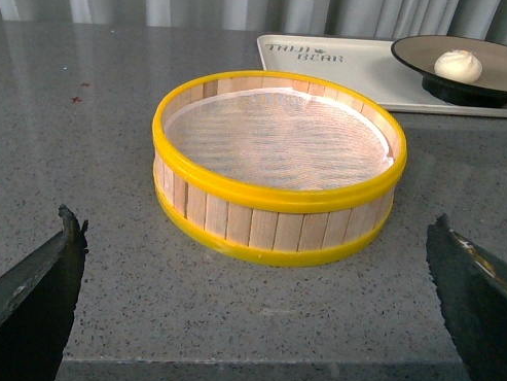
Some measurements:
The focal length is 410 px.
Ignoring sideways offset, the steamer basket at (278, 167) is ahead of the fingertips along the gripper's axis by 9.2 inches.
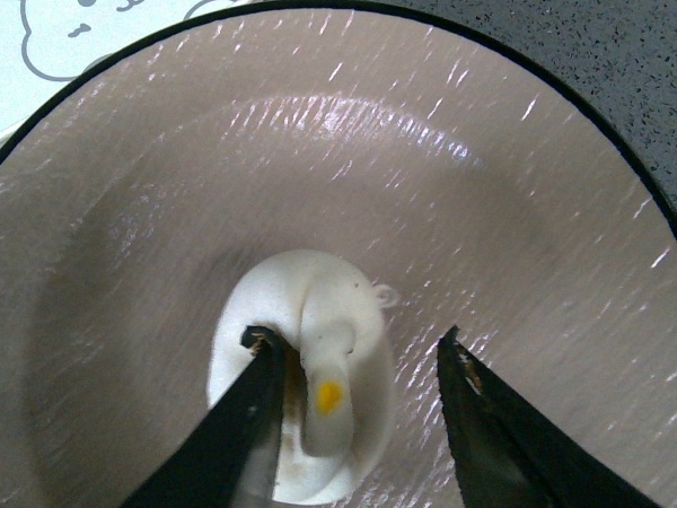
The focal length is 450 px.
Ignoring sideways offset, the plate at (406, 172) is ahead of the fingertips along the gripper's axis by 2.3 inches.
